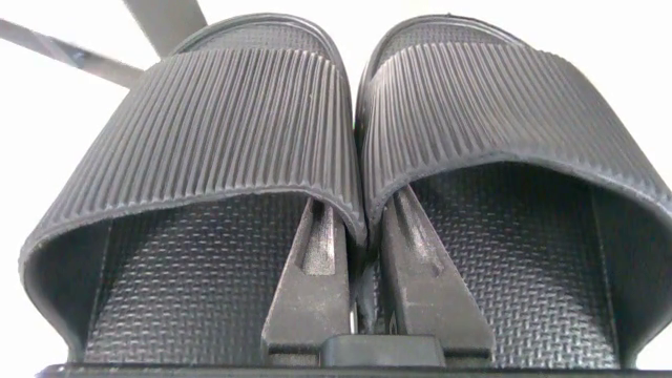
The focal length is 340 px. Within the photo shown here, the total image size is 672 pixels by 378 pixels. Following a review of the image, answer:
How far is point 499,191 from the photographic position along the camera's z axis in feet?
0.39

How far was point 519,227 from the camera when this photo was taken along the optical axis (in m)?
0.12

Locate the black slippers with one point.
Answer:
(252,116)
